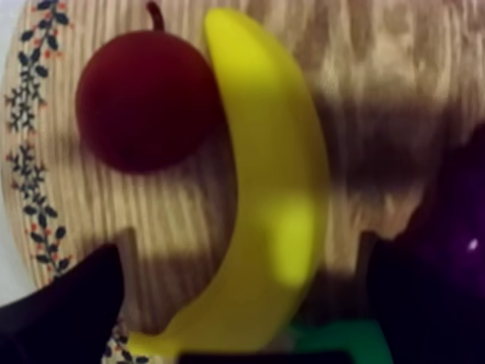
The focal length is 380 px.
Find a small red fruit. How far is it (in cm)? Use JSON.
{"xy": [144, 101], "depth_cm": 11.2}
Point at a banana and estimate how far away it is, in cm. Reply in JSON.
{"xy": [269, 174], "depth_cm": 12.1}
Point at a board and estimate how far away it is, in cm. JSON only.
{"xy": [381, 69], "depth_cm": 13.8}
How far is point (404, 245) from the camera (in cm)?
14.5
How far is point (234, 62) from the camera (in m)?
0.120
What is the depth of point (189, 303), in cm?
17.1
